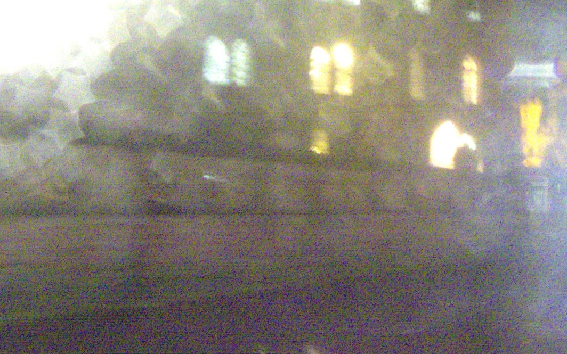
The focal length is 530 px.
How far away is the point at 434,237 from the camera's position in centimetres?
1316

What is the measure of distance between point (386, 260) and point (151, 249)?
19.7 feet

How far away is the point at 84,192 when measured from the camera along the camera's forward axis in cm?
634

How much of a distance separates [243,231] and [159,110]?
43.6 ft

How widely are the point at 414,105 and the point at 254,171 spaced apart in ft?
63.3

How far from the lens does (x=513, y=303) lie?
926 cm

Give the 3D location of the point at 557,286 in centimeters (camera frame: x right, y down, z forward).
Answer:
(519, 205, 1114)

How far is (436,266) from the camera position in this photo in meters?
12.3

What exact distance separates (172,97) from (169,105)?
0.34 m

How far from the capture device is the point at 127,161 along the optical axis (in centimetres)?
662

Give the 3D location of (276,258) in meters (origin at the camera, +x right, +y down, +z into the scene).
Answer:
(-0.14, 1.30, 8.84)

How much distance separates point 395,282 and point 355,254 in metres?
1.22

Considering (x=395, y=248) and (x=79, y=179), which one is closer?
(x=79, y=179)

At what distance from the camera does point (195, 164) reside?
24.9ft

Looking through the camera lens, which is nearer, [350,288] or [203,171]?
[203,171]

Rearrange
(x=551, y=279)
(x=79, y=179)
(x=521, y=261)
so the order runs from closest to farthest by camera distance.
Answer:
(x=79, y=179) < (x=551, y=279) < (x=521, y=261)

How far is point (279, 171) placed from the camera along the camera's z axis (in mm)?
9019

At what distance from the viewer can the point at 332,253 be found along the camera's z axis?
10025 millimetres

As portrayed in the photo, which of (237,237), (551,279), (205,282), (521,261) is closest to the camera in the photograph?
(205,282)

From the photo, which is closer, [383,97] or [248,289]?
[248,289]

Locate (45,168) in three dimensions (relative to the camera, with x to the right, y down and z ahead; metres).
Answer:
(-2.77, -0.11, 5.84)

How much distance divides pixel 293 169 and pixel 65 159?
13.7 ft

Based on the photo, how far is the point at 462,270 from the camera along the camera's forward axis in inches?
464
